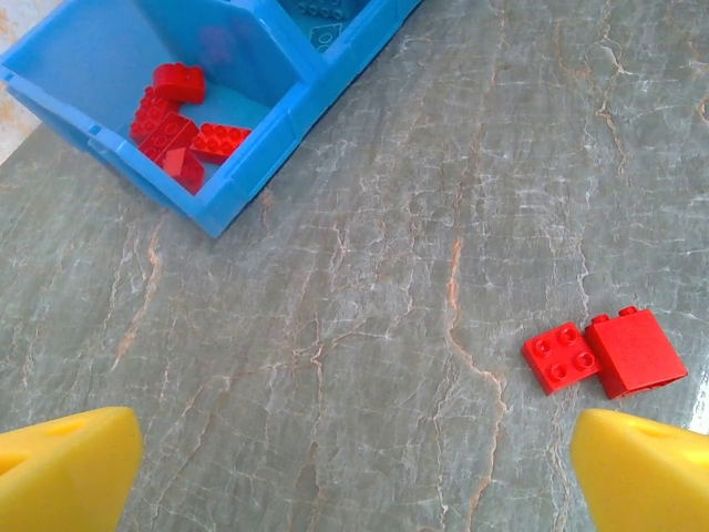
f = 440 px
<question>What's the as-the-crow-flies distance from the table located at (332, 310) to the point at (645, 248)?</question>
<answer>About 21.5 centimetres</answer>
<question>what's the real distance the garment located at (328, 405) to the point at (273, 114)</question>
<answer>Not visible</answer>
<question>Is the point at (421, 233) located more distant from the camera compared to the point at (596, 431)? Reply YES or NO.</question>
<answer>YES</answer>
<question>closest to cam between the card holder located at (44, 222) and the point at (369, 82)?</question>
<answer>Not in the image</answer>
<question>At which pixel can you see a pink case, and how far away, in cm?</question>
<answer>Pink case not visible</answer>
